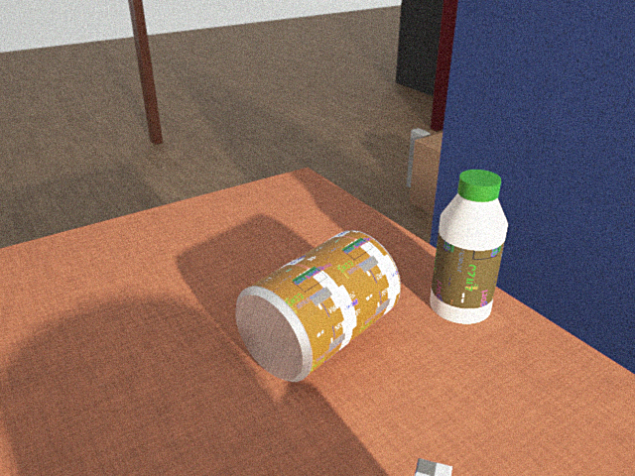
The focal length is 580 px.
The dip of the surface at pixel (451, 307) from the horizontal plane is 89 deg.
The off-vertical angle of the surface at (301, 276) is 86 deg.
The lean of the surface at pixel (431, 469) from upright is 90 deg.
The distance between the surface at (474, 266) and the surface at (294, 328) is 15 cm.
